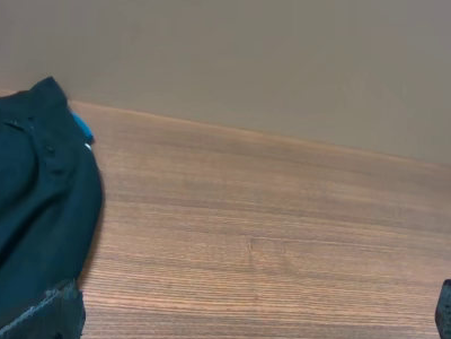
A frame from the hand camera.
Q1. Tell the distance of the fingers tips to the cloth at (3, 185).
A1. Measured at the fingertips, my distance to the cloth at (3, 185) is 32.7 centimeters.

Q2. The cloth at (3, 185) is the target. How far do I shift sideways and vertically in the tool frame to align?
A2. To line the gripper up with the cloth at (3, 185) in its own frame, it should move 23.2 centimeters to the left and 8.5 centimeters down.

